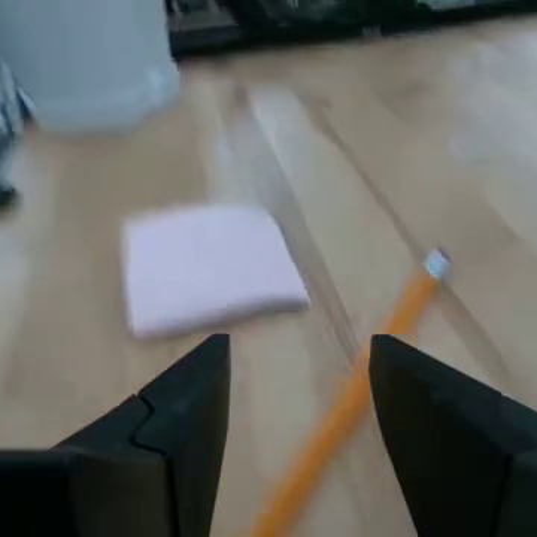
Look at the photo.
Input: Give me the side offset to the orange pencil, measured from the fingertips. (Unit: cm)
Output: 0.3 centimetres left
Input: Gripper-frame vertical error to the orange pencil, in cm?
Output: 5.8 centimetres down
Input: Given the gripper's current pointing direction, how far ahead of the fingertips is the orange pencil, in cm?
Output: 0.8 centimetres
